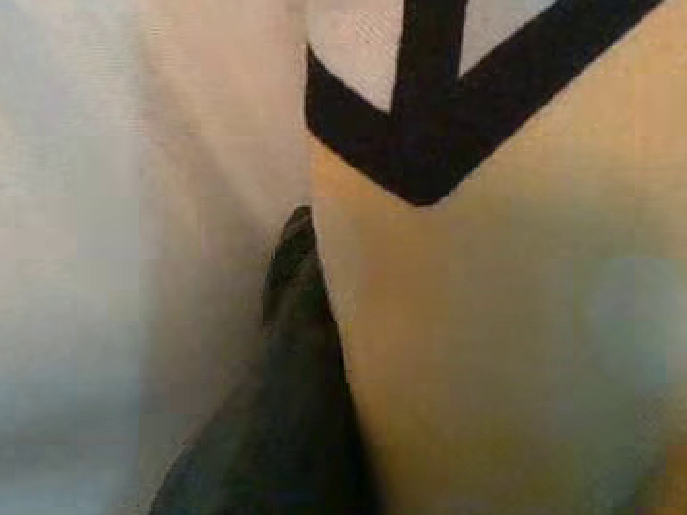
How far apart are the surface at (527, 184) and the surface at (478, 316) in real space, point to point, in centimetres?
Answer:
1.1 centimetres.
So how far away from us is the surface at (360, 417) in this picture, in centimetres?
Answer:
7.0 centimetres.
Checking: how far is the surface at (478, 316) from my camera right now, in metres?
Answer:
0.062 metres.
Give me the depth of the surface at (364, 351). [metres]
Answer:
0.068 metres.
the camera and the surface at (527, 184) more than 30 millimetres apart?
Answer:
Yes.
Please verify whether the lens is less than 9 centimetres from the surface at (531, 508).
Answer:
Yes.
